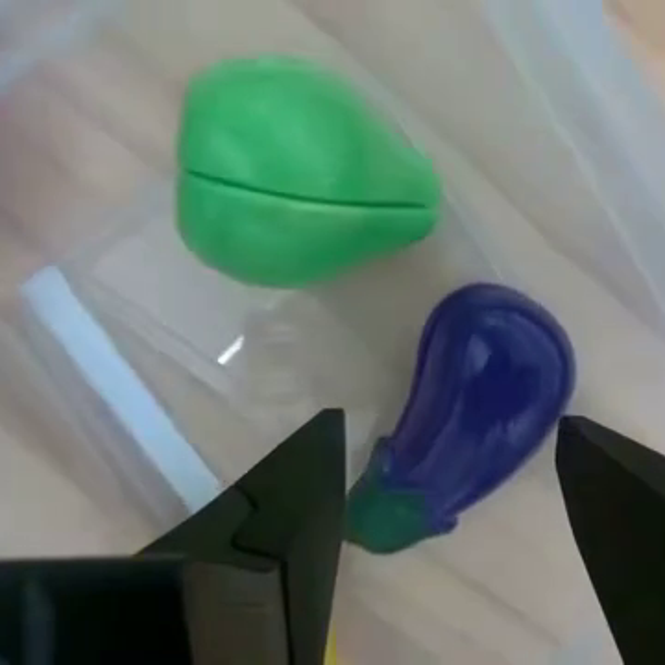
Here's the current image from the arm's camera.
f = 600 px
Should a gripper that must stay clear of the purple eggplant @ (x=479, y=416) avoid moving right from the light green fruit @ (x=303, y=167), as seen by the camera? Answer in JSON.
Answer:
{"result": "yes"}
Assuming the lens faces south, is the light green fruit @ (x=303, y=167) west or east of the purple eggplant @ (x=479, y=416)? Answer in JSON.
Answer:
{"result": "east"}
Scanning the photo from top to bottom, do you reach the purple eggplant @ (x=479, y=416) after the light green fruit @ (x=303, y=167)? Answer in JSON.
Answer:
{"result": "yes"}
